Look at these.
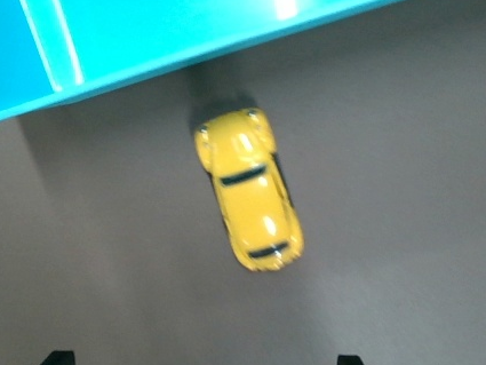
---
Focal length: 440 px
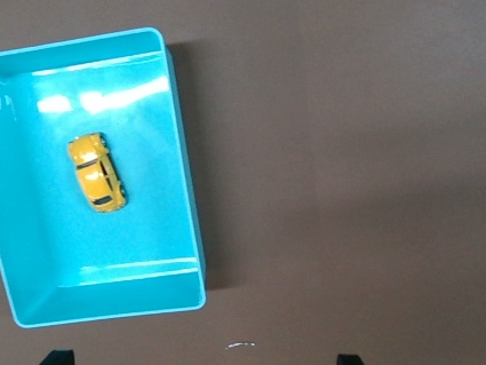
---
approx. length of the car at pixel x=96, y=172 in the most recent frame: 4in
